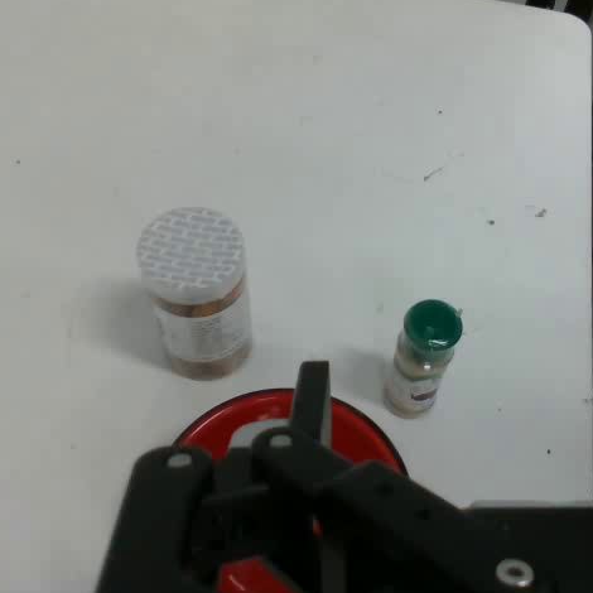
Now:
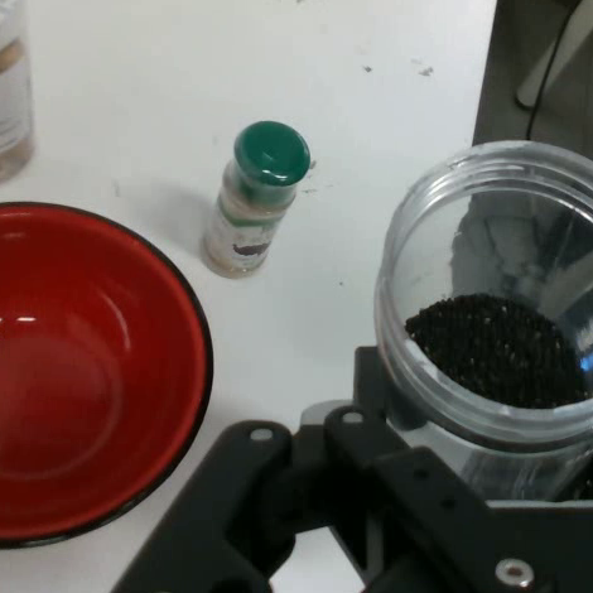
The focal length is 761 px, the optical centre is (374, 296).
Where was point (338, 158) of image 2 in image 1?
[479, 302]
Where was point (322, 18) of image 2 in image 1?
[447, 188]
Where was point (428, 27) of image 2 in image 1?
[535, 174]
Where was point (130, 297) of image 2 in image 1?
[341, 449]
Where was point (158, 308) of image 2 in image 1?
[364, 456]
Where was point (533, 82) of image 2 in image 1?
out of view
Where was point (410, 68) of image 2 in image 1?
[526, 213]
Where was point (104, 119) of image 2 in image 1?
[296, 307]
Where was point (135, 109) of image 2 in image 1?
[317, 294]
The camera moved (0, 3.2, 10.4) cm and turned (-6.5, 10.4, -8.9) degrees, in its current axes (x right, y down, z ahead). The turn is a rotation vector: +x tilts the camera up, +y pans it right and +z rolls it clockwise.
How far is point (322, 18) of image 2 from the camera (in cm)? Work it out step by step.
Match in image 1: (447, 188)
Lens distortion: small
Without the rotation = (447, 188) rotated by (6.5, -10.4, 8.9) degrees = (332, 101)
Disparity in y = 101 − 18 = 83 px
Pixels from centre = 101 − 296 = -195 px
Depth = (focal length × move down − pixels from centre × move ahead) / disparity = (761 × 3.2 − (-195) × 10.4) / 83 = (2435.2 − (-2028)) / 83 = 4463.2 / 83 = 53.8 cm
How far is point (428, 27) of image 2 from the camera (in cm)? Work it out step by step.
Match in image 1: (535, 174)
Lens distortion: small
Without the rotation = (535, 174) rotated by (6.5, -10.4, 8.9) degrees = (420, 104)
Disparity in y = 104 − 27 = 77 px
Pixels from centre = 104 − 296 = -192 px
Depth = (focal length × move down − pixels from centre × move ahead) / disparity = (761 × 3.2 − (-192) × 10.4) / 77 = (2435.2 − (-1996.8)) / 77 = 4432 / 77 = 57.6 cm
